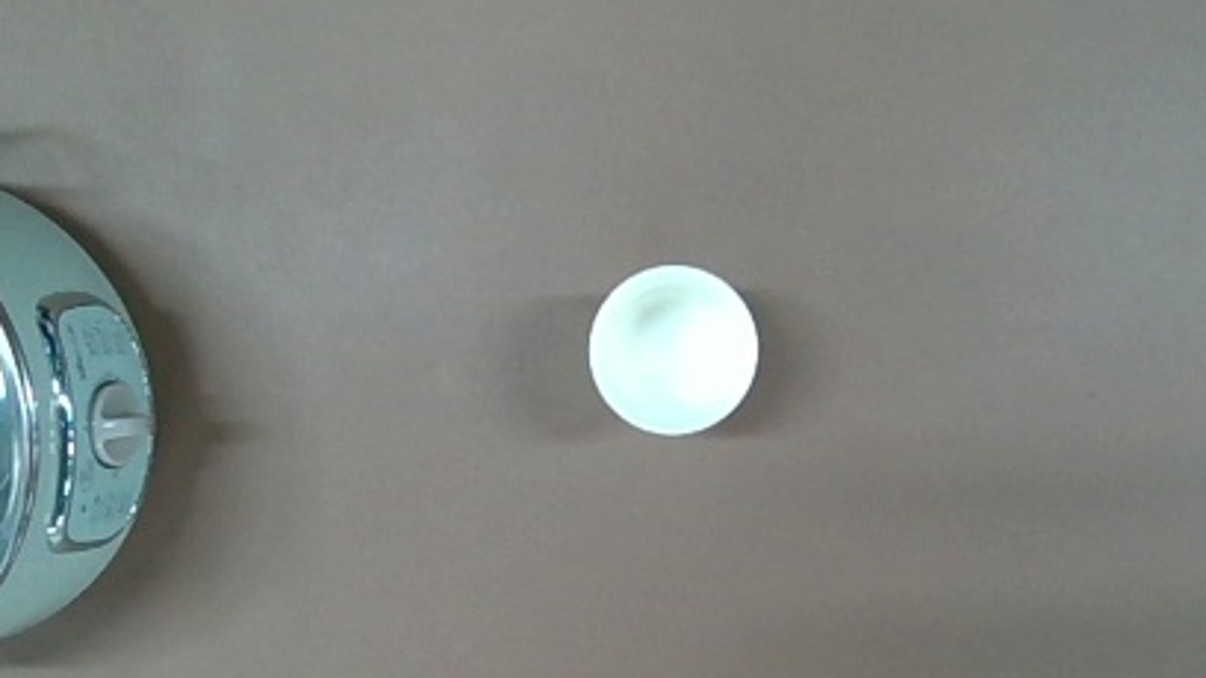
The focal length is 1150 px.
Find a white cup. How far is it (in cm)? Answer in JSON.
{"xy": [673, 334], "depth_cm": 52.5}
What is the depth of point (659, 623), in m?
0.623
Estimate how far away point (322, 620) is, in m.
0.631
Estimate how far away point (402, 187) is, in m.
0.601
